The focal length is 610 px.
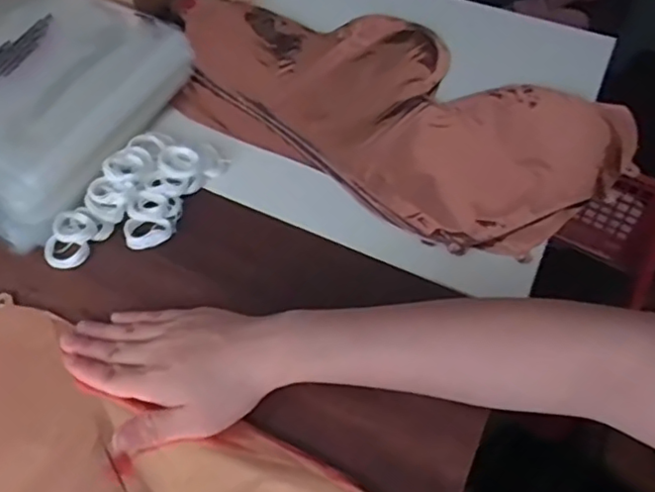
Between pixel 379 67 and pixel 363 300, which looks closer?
pixel 363 300

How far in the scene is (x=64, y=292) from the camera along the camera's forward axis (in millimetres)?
453

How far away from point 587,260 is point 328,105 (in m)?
0.472

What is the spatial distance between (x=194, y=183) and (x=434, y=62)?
0.864 feet

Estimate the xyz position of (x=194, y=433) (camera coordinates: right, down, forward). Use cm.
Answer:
(-8.2, 11.4, 37.7)

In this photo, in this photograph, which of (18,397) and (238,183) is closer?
(18,397)

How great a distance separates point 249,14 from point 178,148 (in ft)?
0.660

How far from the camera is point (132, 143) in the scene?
0.511 metres

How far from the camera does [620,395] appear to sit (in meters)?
0.359

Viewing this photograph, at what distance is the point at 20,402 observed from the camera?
41.0 centimetres

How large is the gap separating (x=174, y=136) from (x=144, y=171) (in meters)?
0.047

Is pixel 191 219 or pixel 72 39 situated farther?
pixel 72 39

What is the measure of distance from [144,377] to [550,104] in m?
0.418

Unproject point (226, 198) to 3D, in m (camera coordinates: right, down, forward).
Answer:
(-0.085, -0.040, 0.506)

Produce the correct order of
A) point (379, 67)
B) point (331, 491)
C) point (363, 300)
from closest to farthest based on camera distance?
point (331, 491)
point (363, 300)
point (379, 67)

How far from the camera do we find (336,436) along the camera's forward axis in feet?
1.314

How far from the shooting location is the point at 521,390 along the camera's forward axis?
379 mm

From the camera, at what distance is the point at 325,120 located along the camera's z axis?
55.6cm

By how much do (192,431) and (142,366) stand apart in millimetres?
53

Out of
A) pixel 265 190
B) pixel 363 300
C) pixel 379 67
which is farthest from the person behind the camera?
pixel 379 67

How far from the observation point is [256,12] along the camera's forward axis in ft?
2.054

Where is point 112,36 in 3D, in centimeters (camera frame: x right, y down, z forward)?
(-20.2, -19.6, 55.4)

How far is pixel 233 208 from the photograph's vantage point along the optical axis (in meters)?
0.500
